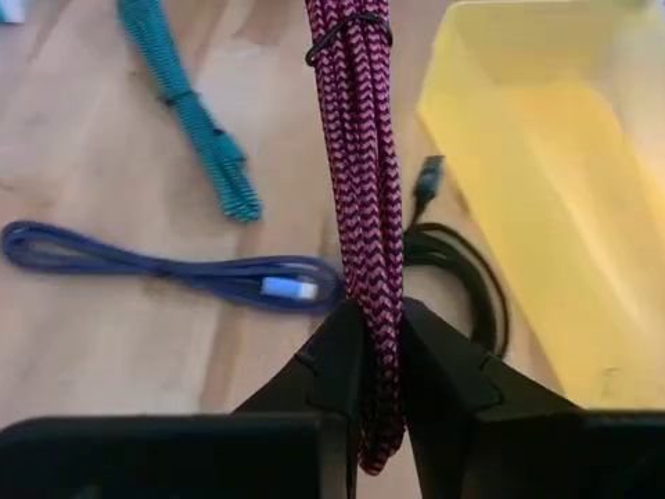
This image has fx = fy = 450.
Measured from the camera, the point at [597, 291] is 0.201m away.
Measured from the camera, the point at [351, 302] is 0.103m away.
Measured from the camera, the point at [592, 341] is 0.211m away.
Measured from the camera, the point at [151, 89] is 0.263m away.
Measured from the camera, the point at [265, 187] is 0.251m away.
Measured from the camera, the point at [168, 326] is 0.208m away.
